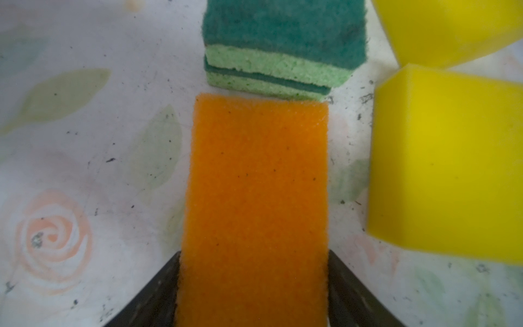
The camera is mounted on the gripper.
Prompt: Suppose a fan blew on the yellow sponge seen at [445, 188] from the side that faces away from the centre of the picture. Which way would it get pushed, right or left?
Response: left

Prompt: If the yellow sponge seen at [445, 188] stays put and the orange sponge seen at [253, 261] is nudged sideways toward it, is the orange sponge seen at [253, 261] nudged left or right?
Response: right

